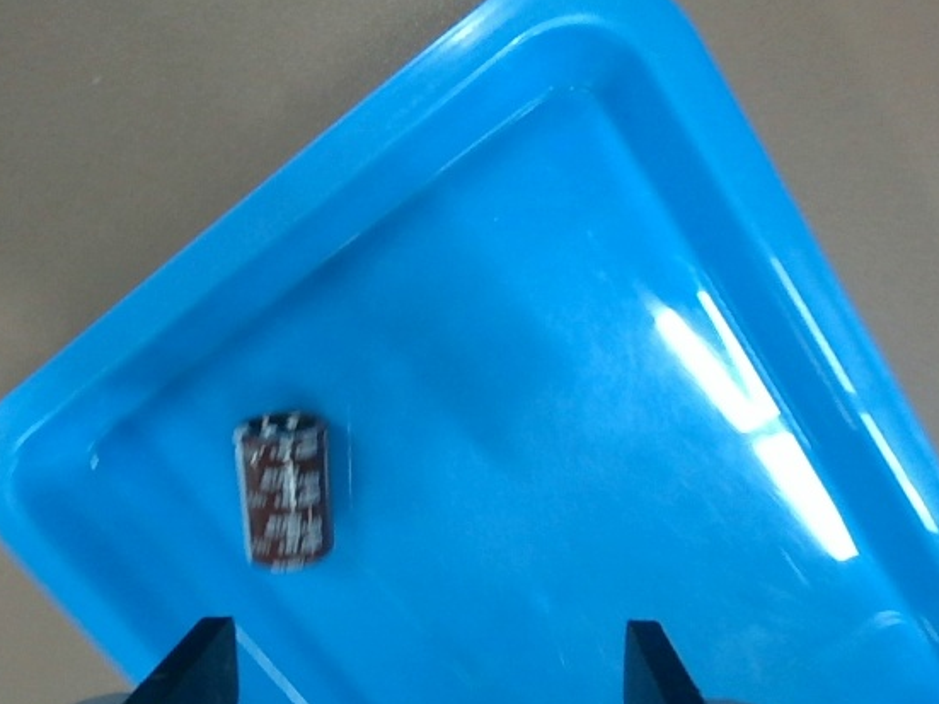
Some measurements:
**Question:** Where does the dark capacitor sit, left or right, with respect to the gripper?
**Answer:** left

**Question:** How far should I advance the hand so its fingertips are level with the dark capacitor, in cm? Digits only.
**Answer:** 4.5

